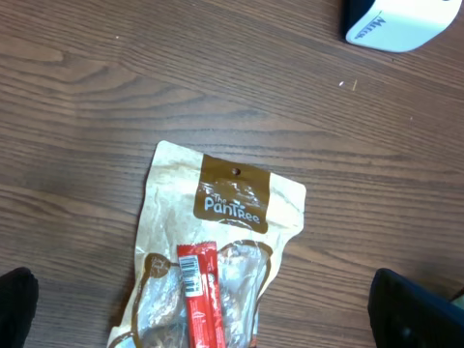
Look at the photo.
Question: By how much should the gripper move forward to bring its tips level with the packet at (222, 207)?
Answer: 17.0 centimetres.

Question: how far is the packet at (222, 207) off the gripper centerline, left or right?
Answer: 2.1 centimetres to the right.

